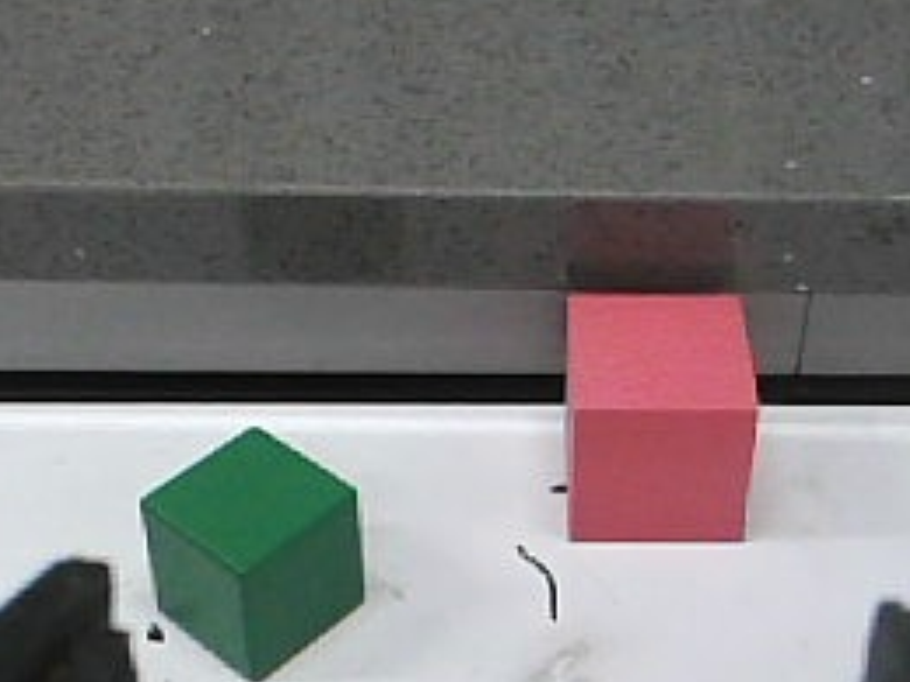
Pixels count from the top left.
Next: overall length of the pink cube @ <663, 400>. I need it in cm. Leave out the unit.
8.2
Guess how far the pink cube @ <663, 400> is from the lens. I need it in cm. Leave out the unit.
54.1
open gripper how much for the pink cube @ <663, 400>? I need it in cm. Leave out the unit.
5.8
